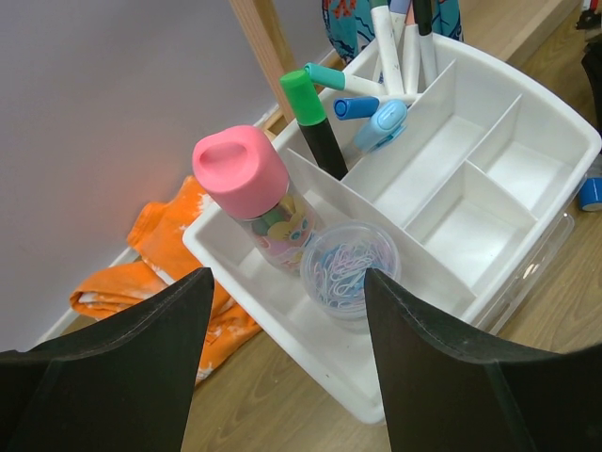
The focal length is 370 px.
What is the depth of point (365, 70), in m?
0.275
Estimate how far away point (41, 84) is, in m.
0.430
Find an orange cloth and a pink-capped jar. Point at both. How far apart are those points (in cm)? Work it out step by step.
Orange cloth: pixel (119, 286), depth ≈ 49.6 cm
Pink-capped jar: pixel (239, 169), depth ≈ 17.8 cm
Difference across the image ≈ 24.2 cm
Depth difference = 49.6 − 17.8 = 31.8 cm
Distance = √(difference across the image² + depth difference²) = √(24.2² + 31.8²) = 40.0 cm
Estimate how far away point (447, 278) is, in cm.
23.0
